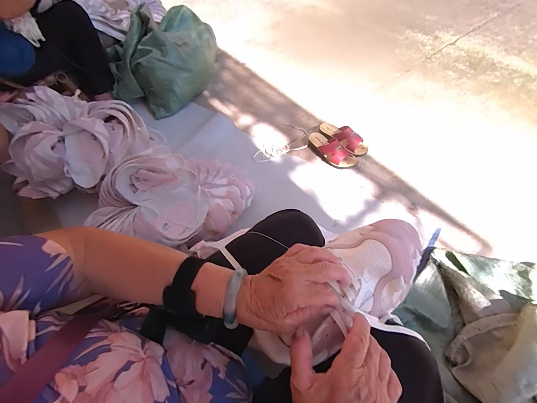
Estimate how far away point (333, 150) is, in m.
1.00
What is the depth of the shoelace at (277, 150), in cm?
110.4
